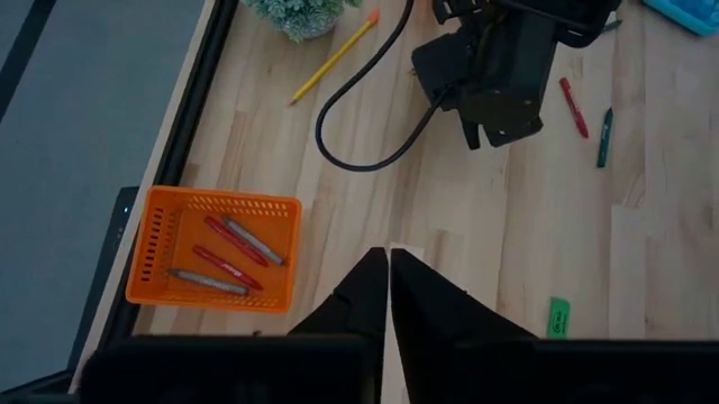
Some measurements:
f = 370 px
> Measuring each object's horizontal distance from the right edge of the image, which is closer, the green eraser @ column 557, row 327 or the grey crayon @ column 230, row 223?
the green eraser
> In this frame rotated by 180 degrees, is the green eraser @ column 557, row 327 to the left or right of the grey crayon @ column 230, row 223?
left
